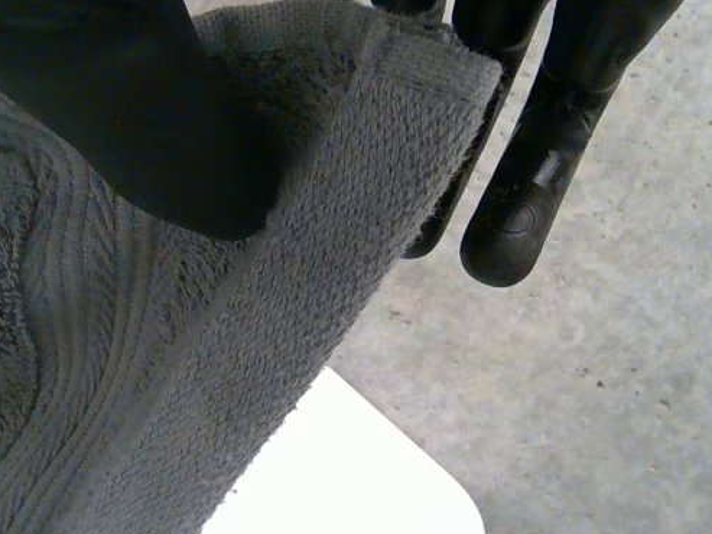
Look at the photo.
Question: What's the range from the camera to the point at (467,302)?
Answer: The camera is 0.683 metres from the point at (467,302).

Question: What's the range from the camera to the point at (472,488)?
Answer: The camera is 0.719 metres from the point at (472,488).

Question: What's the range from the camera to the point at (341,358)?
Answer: The camera is 0.714 metres from the point at (341,358).

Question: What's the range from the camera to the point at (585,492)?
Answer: The camera is 0.699 metres from the point at (585,492).

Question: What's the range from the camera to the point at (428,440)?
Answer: The camera is 0.717 metres from the point at (428,440).

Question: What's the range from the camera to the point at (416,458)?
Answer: The camera is 0.693 metres from the point at (416,458).

